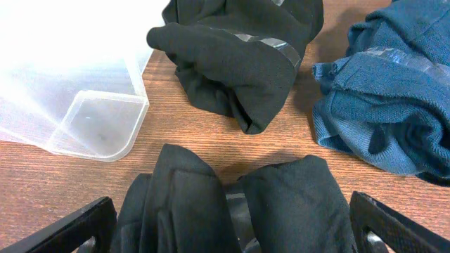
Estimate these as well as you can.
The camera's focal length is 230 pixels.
[INFO] the black garment at (x=233, y=41) alignment move from the tool axis: 8 millimeters to the right / 56 millimeters up
[INFO] the black garment at (x=233, y=41) depth estimate: 185 millimeters
